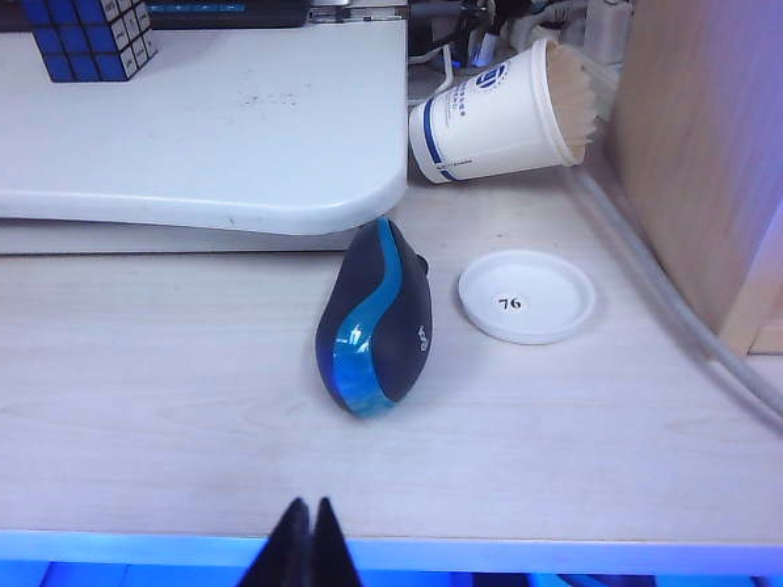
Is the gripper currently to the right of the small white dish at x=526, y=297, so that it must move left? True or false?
False.
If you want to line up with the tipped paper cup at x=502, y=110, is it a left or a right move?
I'm going with right.
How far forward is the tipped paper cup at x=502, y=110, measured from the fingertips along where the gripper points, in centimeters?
28.2 centimeters more.
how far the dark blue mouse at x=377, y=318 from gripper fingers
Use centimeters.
Around 15.1 centimeters, I'd say.
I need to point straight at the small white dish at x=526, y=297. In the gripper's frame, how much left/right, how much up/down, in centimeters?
Move the gripper 8.8 centimeters to the right and 9.7 centimeters down.
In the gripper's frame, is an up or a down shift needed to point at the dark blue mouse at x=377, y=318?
In the gripper's own frame, the vertical direction toward the dark blue mouse at x=377, y=318 is down.
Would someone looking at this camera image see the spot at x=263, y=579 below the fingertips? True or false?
True.
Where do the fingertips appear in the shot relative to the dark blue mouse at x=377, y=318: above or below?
In the shot, the fingertips are below the dark blue mouse at x=377, y=318.
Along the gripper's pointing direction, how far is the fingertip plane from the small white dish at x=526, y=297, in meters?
That'd be 0.203 meters.
